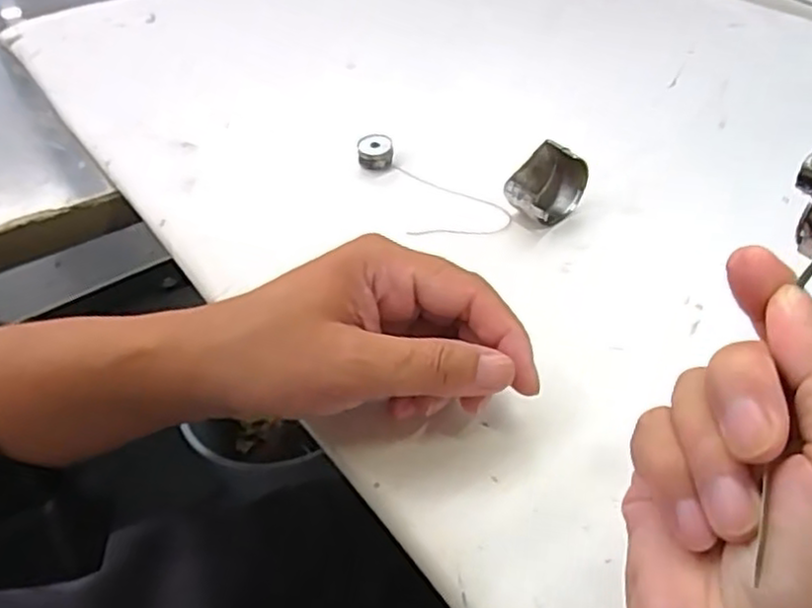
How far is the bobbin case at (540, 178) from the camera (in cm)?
41.1
